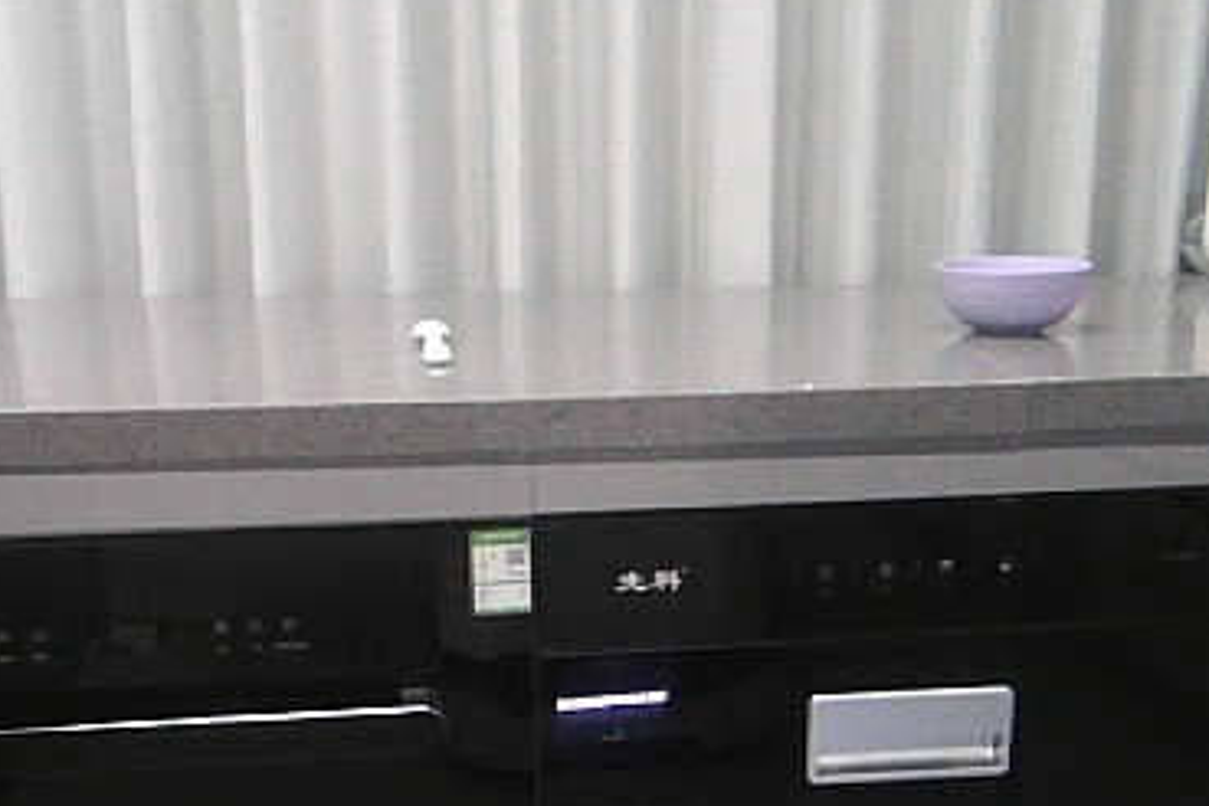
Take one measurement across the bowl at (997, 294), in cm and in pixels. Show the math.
Physical span ~ 11.6 cm
Edges: (941, 294), (1082, 294)
Span in the image = 1082 - 941 = 141 px
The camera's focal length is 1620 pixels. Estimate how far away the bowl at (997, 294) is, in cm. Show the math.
Distance = focal length * physical span / span in the image = 1620 * 11.6 / 141 = 133.3 cm
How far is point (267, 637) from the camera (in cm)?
118.0
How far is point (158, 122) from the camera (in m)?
1.676
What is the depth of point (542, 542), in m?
1.186
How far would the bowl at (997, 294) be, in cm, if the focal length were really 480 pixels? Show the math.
Distance = focal length * physical span / span in the image = 480 * 11.6 / 141 = 39.5 cm
